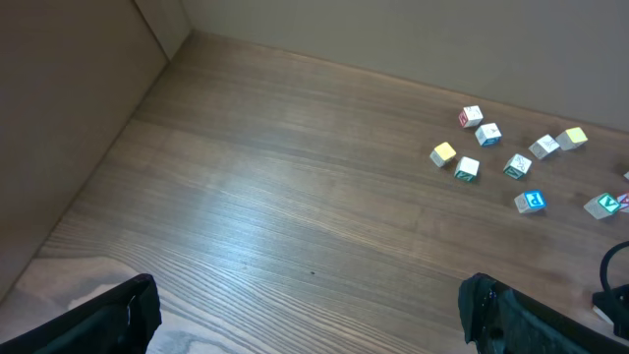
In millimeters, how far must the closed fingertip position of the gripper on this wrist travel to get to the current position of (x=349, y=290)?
455

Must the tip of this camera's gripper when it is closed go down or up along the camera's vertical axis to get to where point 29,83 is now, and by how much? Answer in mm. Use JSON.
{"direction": "up", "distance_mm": 176}

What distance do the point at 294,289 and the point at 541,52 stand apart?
0.580 meters

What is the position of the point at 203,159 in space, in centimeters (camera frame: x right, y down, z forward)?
(-22.3, -3.6, 63.7)

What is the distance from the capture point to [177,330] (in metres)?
0.505

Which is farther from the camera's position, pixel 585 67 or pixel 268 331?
pixel 585 67

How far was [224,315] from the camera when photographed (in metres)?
0.512

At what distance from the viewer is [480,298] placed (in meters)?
0.090

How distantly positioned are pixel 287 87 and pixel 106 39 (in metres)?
0.350

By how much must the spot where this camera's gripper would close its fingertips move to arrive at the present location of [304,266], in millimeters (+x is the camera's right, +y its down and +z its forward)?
(-19, 117, 444)

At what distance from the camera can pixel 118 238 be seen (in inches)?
22.61

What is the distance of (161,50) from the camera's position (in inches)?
28.54

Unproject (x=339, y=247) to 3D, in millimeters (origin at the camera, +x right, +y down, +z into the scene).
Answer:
(41, 120, 552)

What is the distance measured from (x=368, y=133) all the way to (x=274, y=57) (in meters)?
0.297

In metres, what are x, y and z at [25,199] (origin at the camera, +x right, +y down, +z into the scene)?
(-0.476, 0.035, 0.517)

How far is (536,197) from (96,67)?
0.812 metres

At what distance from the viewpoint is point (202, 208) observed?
592 mm

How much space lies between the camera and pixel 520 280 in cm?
52.1

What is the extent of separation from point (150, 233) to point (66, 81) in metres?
0.292

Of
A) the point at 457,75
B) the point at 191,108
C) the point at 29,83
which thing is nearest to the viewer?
the point at 29,83

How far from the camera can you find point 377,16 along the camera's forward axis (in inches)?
23.22

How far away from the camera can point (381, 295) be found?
20.35 inches

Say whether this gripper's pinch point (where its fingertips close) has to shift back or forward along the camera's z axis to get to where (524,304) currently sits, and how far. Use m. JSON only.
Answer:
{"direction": "back", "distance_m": 0.022}

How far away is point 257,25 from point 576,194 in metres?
0.727

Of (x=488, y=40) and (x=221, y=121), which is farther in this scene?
(x=221, y=121)

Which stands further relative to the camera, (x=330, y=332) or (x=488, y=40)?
(x=488, y=40)

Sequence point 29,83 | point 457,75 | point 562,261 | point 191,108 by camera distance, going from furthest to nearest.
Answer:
point 191,108 > point 457,75 > point 562,261 > point 29,83
